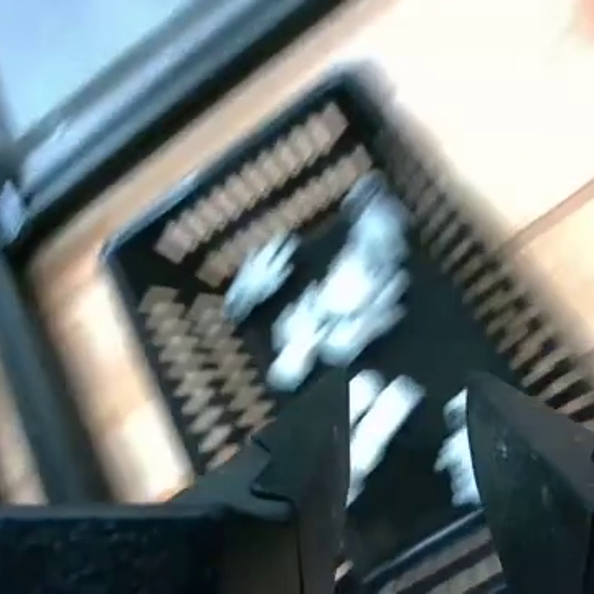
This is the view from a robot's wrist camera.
Input: From the fingertips, how far forward (along the gripper axis) is the black basket seen at (322, 314) (cm)? Use a full sentence.
Output: Along the gripper's pointing direction, the black basket seen at (322, 314) lies ahead of the fingertips by 9.0 centimetres.
Input: Does the extended centerline of the gripper come within 1 centimetre of the black basket seen at (322, 314)?
Output: no
